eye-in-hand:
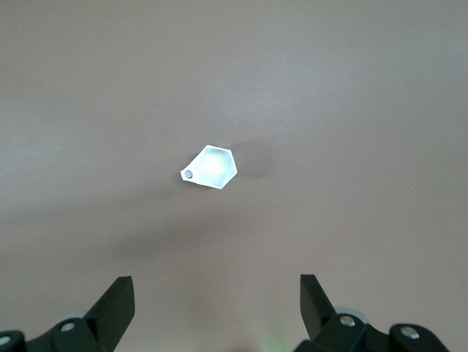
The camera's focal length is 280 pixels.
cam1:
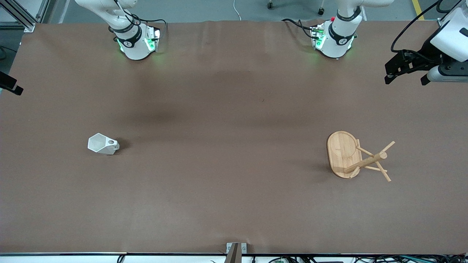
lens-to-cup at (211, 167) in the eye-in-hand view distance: 62.9 cm
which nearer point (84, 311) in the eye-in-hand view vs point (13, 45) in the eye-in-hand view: point (13, 45) in the eye-in-hand view
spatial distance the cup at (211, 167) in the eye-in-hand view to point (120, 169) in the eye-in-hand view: 20.5 cm
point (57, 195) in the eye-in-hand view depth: 64.6 cm
